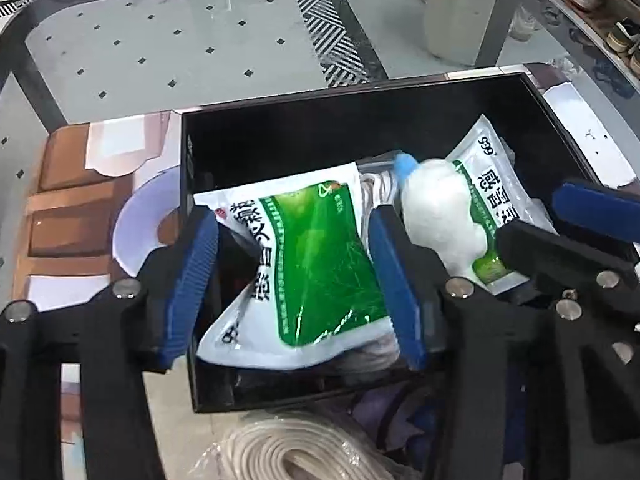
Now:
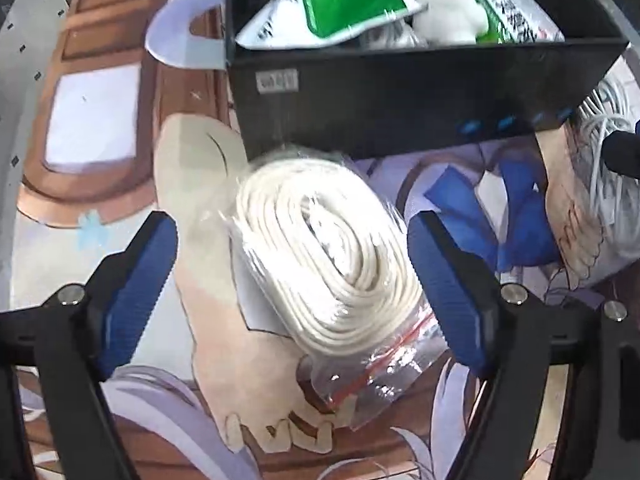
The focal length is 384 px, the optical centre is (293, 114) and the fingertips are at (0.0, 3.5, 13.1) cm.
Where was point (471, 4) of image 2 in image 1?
[469, 231]
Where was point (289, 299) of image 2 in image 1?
out of view
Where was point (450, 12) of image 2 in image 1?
[446, 250]
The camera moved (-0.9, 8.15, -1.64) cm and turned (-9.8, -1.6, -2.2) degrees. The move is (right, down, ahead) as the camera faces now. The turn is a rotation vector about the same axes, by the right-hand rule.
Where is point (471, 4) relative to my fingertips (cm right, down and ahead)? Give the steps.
Match in image 1: (469, 231)
Lens distortion: too large to triangulate
Depth: about 16.2 cm
Right of the camera: about 8.4 cm
Down from the camera: about -5.2 cm
Offset = (right, down, depth) - fingertips = (8.4, -5.2, 16.2) - (0.0, 3.5, 13.1) = (8.4, -8.7, 3.1) cm
Is that point where the fingertips would close? no
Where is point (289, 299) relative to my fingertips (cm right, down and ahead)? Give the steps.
Match in image 1: out of view, so can't triangulate
Depth: about 12.4 cm
Right of the camera: about -0.1 cm
Down from the camera: about 6.5 cm
Offset = (right, down, depth) - fingertips = (-0.1, 6.5, 12.4) - (0.0, 3.5, 13.1) = (-0.1, 3.0, -0.7) cm
Is that point where the fingertips would close? no
